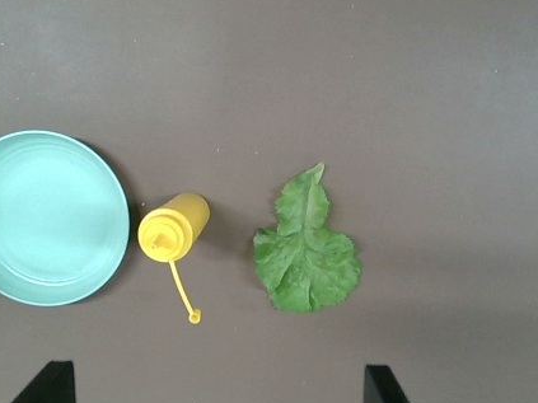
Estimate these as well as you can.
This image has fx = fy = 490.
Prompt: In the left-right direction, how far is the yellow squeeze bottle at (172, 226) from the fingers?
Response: Left: 5.7 centimeters

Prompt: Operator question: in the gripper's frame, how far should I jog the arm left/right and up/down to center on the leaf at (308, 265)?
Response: Right: 7.4 centimeters, down: 6.3 centimeters

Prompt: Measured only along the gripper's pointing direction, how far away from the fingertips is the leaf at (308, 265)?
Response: Roughly 39.0 centimeters

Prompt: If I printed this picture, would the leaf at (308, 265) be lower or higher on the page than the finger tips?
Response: Higher

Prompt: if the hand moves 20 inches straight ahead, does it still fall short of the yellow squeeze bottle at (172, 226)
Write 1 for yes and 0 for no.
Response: 0

